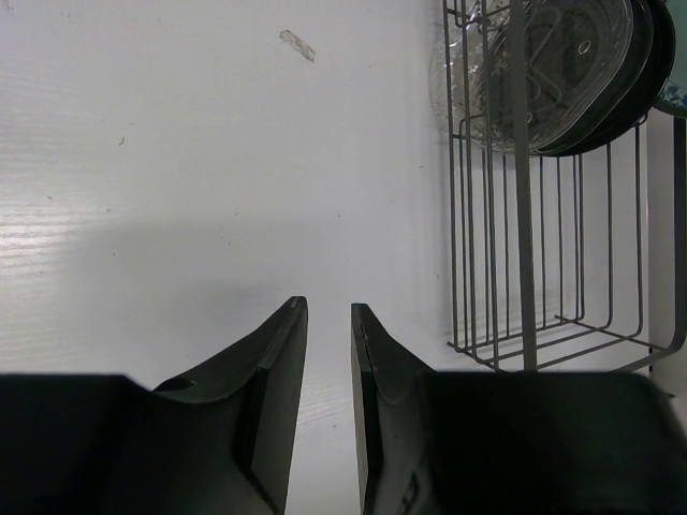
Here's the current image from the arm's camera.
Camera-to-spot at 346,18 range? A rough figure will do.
about 336 mm
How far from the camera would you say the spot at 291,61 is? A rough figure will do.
about 311 mm
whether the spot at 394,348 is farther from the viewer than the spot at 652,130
no
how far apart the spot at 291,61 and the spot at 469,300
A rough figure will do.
about 268 mm
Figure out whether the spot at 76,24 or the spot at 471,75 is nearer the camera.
the spot at 76,24
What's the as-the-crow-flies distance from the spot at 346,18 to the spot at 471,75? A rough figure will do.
about 129 mm
